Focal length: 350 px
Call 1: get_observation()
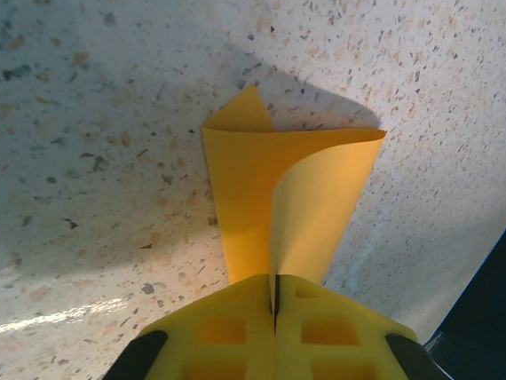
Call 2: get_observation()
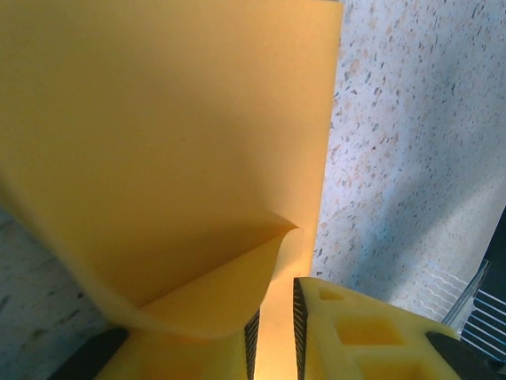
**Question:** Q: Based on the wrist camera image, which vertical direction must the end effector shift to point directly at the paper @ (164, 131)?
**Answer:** Move up in the image.

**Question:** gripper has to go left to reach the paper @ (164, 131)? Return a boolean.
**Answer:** True

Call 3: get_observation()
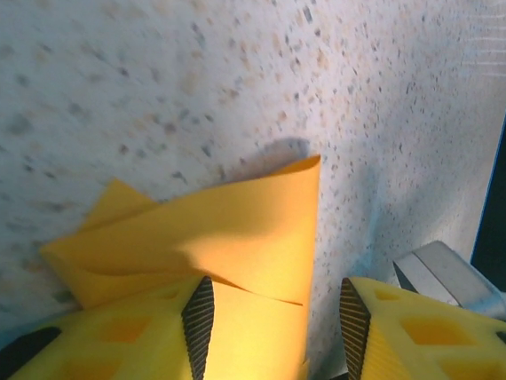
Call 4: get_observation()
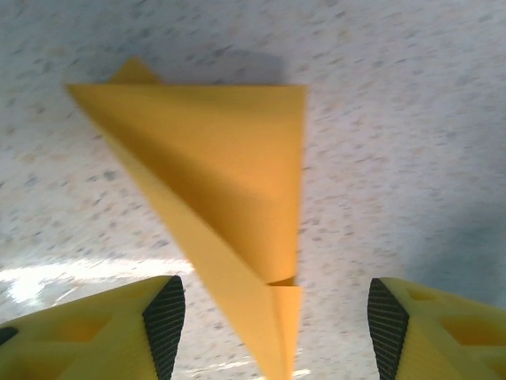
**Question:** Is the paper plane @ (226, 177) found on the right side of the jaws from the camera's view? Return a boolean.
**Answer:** False

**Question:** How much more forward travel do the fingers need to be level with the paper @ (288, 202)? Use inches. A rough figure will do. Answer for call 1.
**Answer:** Close to 1 inch.

